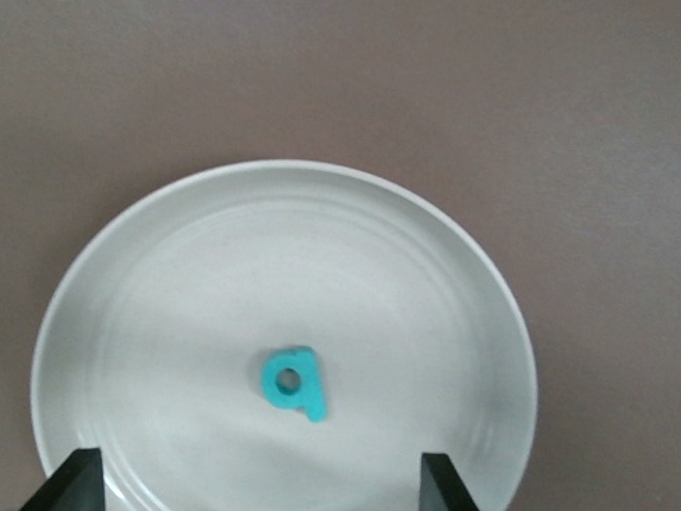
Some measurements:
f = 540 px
Operator: The beige plate seen at (172, 295): more than 45 centimeters from the lens or not? Write 1 for yes and 0 for no.
Robot: 0
Operator: The spot at pixel (154, 4): more than 50 centimeters from the lens or not? Write 1 for yes and 0 for no.
Robot: 0
Operator: The spot at pixel (137, 312): more than 27 centimeters from the lens or not? Write 1 for yes and 0 for no.
Robot: 0
Operator: The spot at pixel (56, 320): more than 30 centimeters from the lens or not? Write 1 for yes and 0 for no.
Robot: 0
Operator: The spot at pixel (484, 56): more than 33 centimeters from the lens or not? Write 1 for yes and 0 for no.
Robot: 0
Operator: The spot at pixel (21, 281): more than 54 centimeters from the lens or not? Write 1 for yes and 0 for no.
Robot: 0
